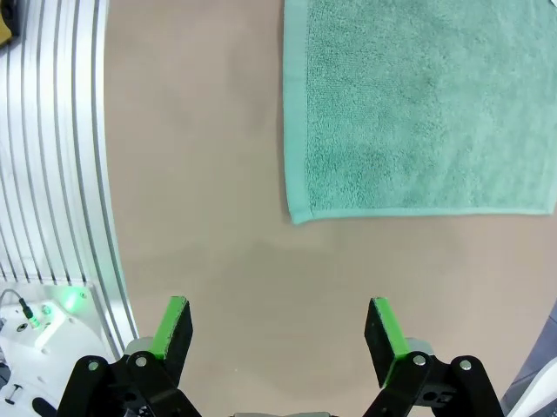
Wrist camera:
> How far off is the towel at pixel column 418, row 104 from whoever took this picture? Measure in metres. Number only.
0.224
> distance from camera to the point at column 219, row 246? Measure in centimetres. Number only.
24.6
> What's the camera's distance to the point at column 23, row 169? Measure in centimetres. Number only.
32.8
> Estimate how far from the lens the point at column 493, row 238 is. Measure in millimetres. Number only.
278
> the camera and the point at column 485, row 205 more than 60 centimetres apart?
no
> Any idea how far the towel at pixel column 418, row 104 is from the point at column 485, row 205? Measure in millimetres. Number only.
126
